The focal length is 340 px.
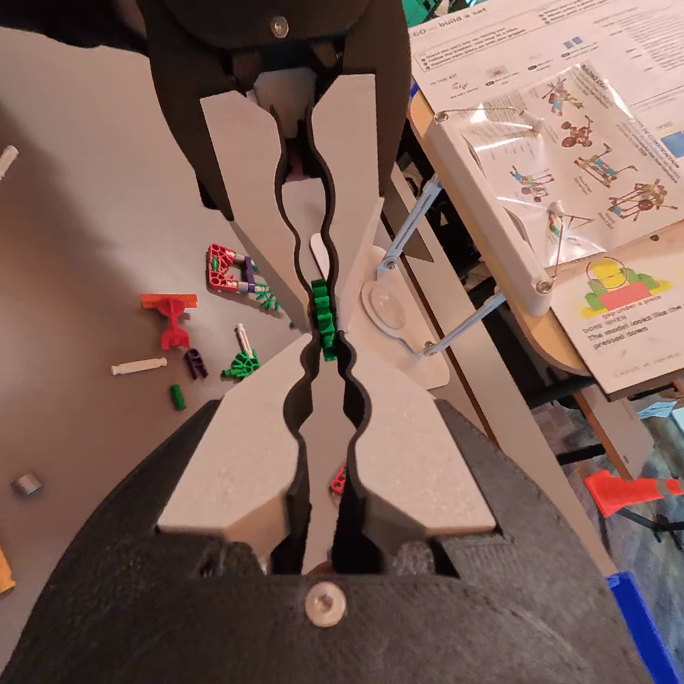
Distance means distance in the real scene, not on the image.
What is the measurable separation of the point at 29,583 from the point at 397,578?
0.20 metres

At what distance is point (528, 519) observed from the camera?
0.06m

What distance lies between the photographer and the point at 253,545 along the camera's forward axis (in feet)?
0.21

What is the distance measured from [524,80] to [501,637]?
46.9 centimetres

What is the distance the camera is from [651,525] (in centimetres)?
312.4

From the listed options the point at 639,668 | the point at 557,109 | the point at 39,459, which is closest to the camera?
the point at 639,668

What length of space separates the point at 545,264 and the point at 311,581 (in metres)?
0.30

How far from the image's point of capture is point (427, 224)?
724mm

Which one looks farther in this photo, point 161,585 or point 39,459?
point 39,459

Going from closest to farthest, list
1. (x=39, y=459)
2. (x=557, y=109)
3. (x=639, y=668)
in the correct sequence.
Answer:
1. (x=639, y=668)
2. (x=39, y=459)
3. (x=557, y=109)

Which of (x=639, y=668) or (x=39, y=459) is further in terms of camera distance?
(x=39, y=459)

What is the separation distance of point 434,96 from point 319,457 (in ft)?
1.23

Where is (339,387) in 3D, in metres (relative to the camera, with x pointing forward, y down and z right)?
(0.335, 0.047, -0.004)

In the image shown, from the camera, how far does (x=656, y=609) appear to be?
242.8 centimetres

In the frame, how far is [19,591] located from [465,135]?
440 mm

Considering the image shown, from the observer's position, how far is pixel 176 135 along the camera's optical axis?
129 millimetres

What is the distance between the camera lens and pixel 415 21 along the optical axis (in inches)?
106.66

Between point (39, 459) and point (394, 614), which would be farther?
point (39, 459)

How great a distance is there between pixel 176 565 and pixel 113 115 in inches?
16.29

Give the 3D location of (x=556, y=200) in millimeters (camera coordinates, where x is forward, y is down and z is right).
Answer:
(319, -120, 186)

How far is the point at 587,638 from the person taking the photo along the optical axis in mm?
48

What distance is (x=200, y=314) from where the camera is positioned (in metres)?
0.28

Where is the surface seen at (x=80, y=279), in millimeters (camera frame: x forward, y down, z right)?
(232, -40, -179)
